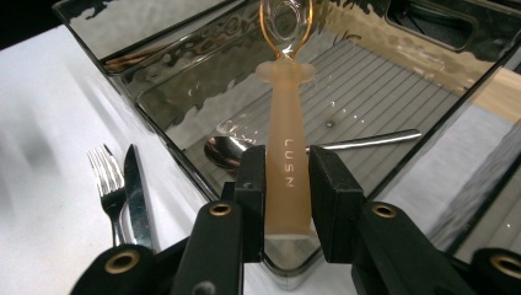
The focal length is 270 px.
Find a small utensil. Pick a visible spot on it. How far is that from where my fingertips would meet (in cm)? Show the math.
Where the fingertips would meet: pixel (281, 168), depth ≈ 11.2 cm
Small utensil: pixel (106, 169), depth ≈ 24.5 cm
Ahead = object depth - fingertip depth = 24.5 - 11.2 = 13.3 cm
Right of the fingertips ≈ -15.1 cm
Down from the fingertips ≈ 1.1 cm
Total distance = √(ahead² + right² + down²) = √(13.3² + (-15.1)² + 1.1²) = 20.2 cm
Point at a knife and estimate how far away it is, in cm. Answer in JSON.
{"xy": [137, 202], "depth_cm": 21.8}
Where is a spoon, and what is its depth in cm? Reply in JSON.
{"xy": [225, 148], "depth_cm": 22.3}
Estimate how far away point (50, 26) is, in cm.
40.3
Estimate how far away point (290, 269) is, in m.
0.114
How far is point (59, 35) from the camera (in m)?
0.382
